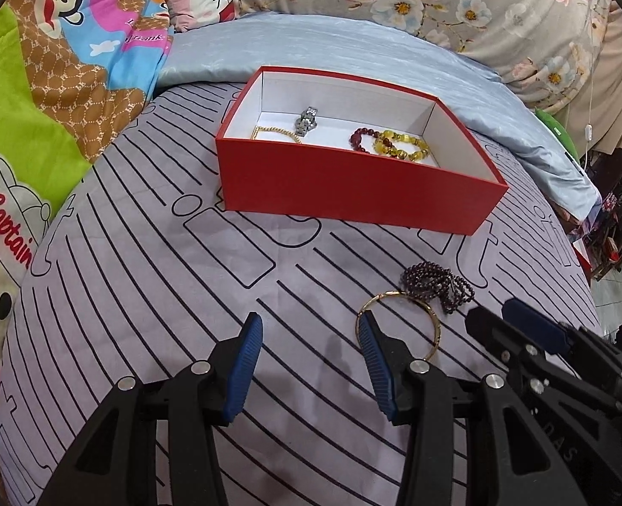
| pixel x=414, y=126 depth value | 30.4 cm |
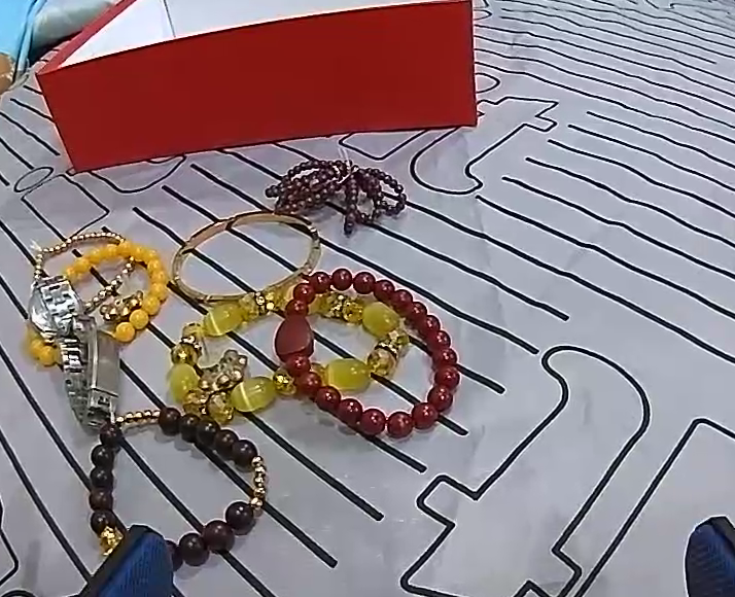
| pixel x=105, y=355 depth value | 21.6 cm |
